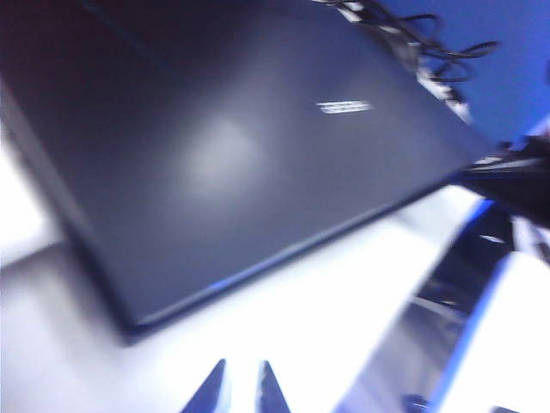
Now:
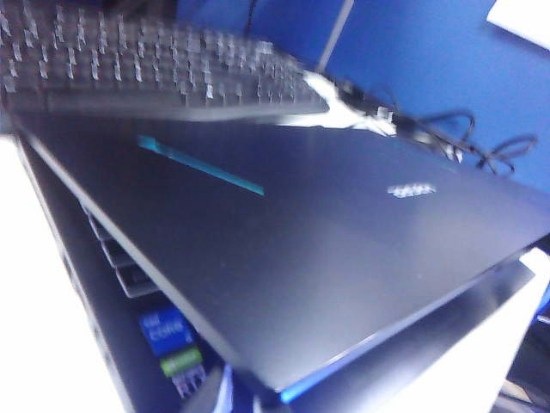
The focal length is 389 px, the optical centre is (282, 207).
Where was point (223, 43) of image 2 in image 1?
out of view
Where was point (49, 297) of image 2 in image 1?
out of view
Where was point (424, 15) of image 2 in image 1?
out of view
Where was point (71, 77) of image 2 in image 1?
out of view
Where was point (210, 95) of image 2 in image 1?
out of view
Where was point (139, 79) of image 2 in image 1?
out of view
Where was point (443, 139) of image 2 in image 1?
[414, 31]
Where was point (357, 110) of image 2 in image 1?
out of view
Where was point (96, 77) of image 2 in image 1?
out of view
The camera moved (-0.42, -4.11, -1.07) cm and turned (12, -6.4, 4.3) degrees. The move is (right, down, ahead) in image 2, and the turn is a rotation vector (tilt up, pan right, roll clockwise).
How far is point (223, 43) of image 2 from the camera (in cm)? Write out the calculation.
Match in image 1: out of view, so can't triangulate
Estimated depth ≈ 48.7 cm
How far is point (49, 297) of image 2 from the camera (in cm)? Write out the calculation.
Match in image 1: out of view, so can't triangulate
Estimated depth ≈ 17.9 cm
